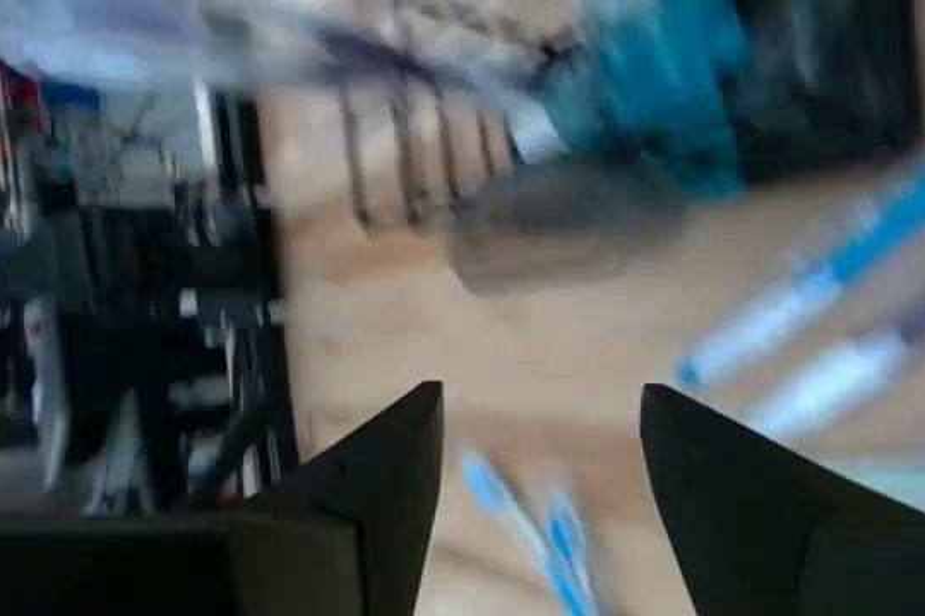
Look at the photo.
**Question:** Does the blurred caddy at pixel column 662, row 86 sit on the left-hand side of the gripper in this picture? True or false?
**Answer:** false

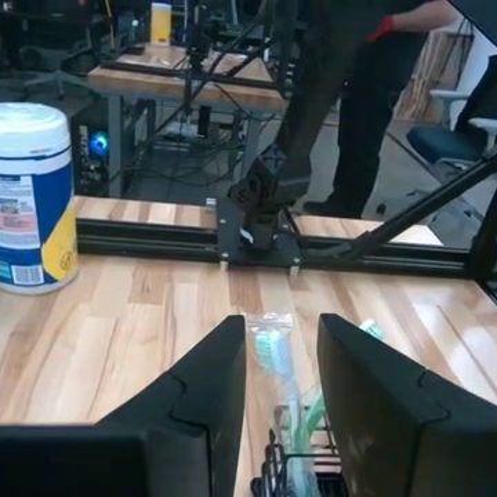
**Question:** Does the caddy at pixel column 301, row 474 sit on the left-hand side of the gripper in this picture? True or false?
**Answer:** false

